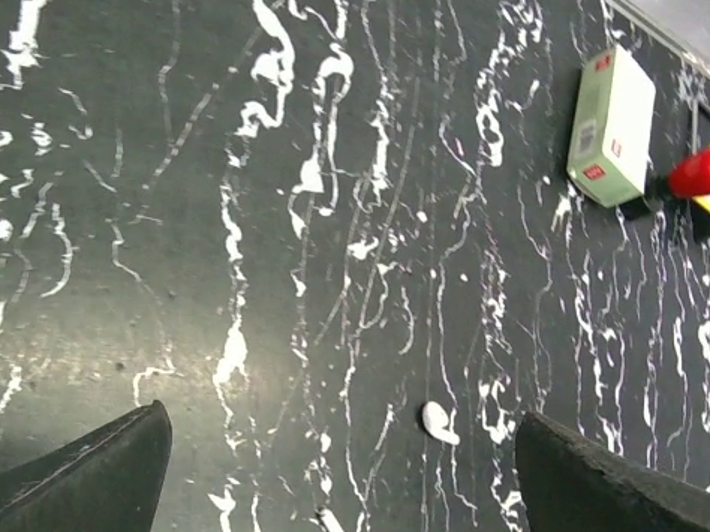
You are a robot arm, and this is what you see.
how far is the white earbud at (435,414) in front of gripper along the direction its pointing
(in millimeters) 108 millimeters.
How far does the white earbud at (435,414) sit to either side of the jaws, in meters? Right: 0.053 meters.
